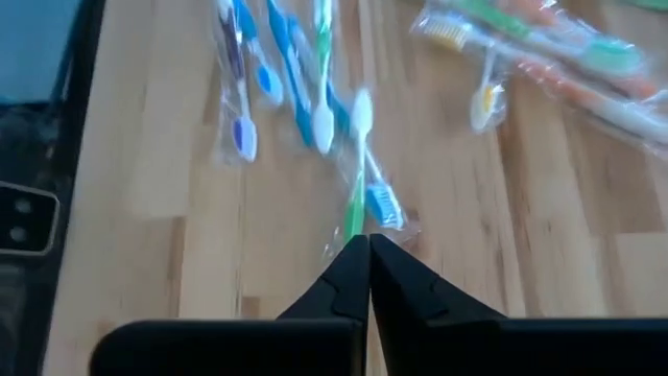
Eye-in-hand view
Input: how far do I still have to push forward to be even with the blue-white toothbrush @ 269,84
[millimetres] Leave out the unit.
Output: 160
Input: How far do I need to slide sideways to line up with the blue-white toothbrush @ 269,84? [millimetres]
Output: 62 to the left
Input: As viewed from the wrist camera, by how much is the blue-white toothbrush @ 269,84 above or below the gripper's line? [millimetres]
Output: 40 up
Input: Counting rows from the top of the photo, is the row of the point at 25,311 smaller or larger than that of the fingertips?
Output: larger
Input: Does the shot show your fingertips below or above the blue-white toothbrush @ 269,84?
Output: below
